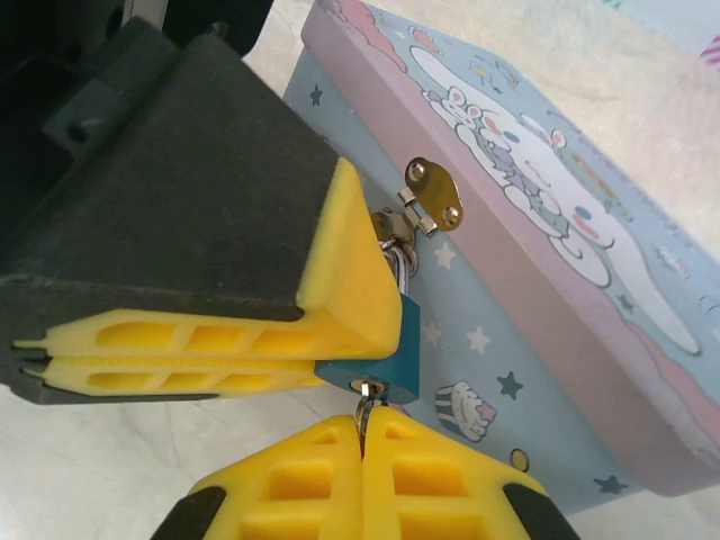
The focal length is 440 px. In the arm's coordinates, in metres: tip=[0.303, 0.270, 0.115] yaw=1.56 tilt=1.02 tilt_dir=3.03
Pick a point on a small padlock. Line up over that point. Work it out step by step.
Small padlock: at (394, 377)
Where the gripper would land: (324, 489)
Offset right in the image ~ 0.006 m
Offset up in the image ~ 0.011 m
Image right, in the arm's axes = (cos(yaw), sin(yaw)) = (cos(1.56), sin(1.56)) = (0.011, 1.000)
Image up, in the arm's axes = (-sin(yaw), cos(yaw)) = (-1.000, 0.011)
Move = offset right * image right + offset up * image up = 0.006 * (0.011, 1.000) + 0.011 * (-1.000, 0.011) = (-0.011, 0.006) m
Goal = tip + move = (0.303, 0.270) + (-0.011, 0.006) = (0.292, 0.276) m
Distance to move = sqrt((-0.011)**2 + 0.006**2) = 0.013 m
Lined up already (within 0.02 m)? 0.013 < 0.02, so yes
